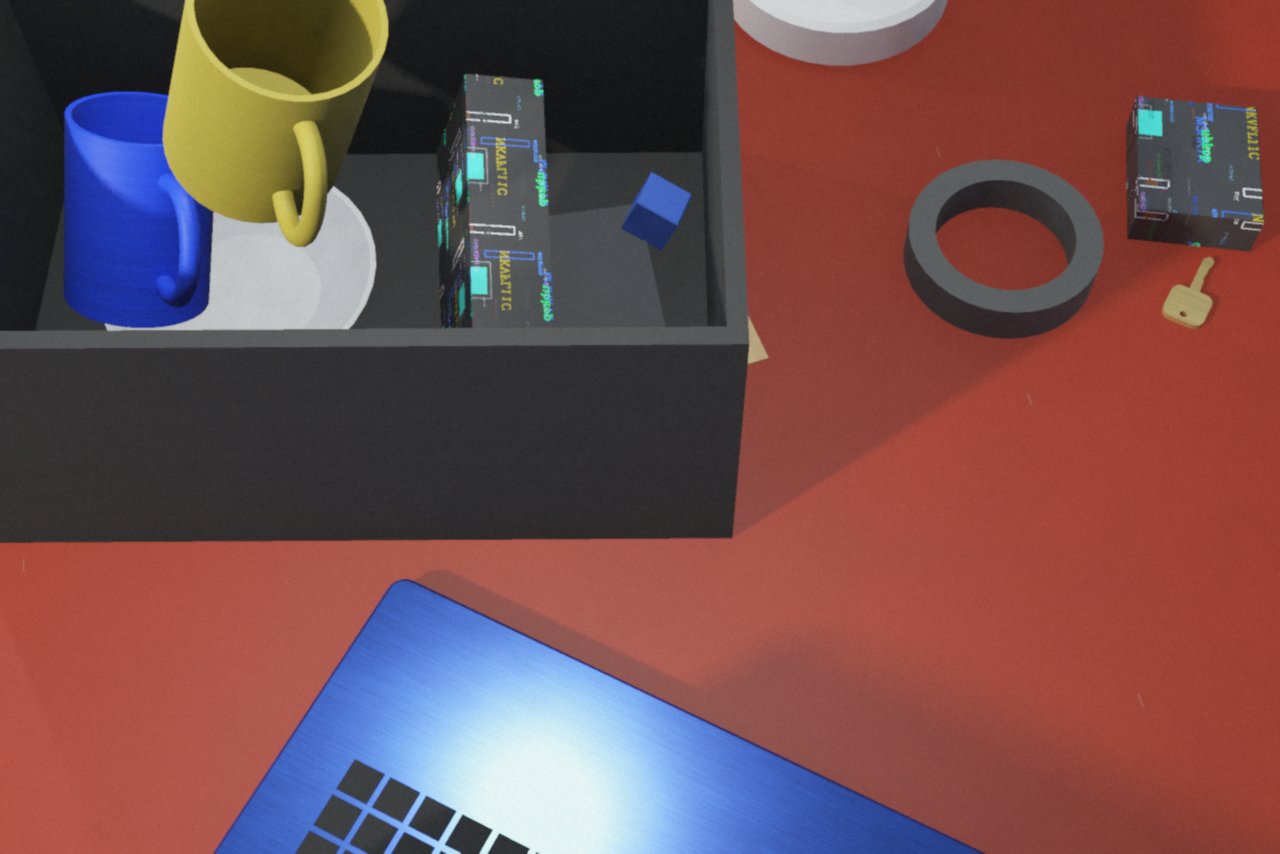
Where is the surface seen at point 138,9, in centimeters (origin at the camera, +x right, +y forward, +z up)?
(-26.1, 91.3, 21.7)

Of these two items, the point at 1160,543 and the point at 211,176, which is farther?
the point at 1160,543

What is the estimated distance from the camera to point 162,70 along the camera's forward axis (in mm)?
951

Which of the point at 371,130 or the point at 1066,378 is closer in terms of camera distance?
the point at 1066,378

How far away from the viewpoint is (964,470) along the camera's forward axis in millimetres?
900

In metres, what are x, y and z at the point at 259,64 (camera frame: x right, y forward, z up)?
(-0.187, 0.863, 0.178)

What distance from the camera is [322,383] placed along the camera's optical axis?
759 millimetres

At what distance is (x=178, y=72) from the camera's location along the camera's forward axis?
0.776 m

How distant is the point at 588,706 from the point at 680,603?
7.5 cm

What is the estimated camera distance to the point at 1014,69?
104.8 cm

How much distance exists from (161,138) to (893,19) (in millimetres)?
422

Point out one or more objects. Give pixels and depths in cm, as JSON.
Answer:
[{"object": "key", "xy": [1189, 300], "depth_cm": 95.3}, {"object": "mug", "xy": [264, 131], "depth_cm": 76.3}]

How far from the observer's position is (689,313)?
950mm

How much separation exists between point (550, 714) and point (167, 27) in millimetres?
416

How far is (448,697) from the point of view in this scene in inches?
32.33

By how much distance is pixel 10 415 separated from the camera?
2.556 ft

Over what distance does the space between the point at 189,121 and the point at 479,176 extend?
0.139 metres

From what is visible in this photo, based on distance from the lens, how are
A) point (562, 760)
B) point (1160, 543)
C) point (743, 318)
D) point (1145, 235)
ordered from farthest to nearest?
point (1145, 235)
point (1160, 543)
point (562, 760)
point (743, 318)
